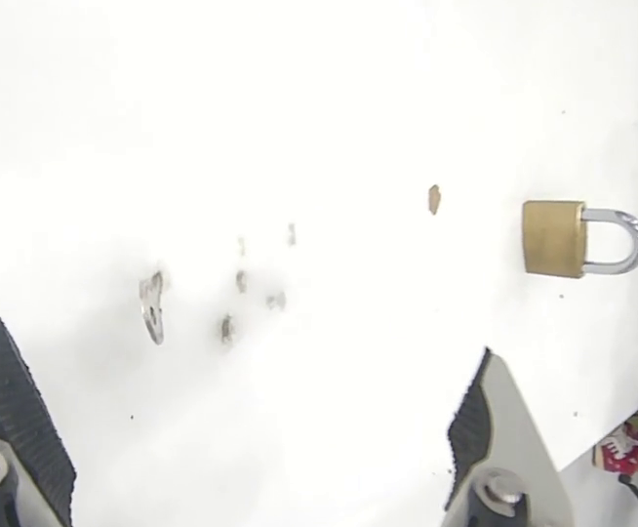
i need the depth for the small silver key at [152, 304]
[mm] Digits only.
158
How far does the brass padlock at [575, 239] lie from the point of view of this shot? [mm] Digits only.
282
Is point [20, 328] less than 100 millimetres away from where the picture was taken? (yes/no)
no
Tell me by how much point [615, 502] is farther from the camera than point [232, 172]. [mm] Digits only.
2296
What is the depth value of point [313, 51]? [mm] Digits only.
193
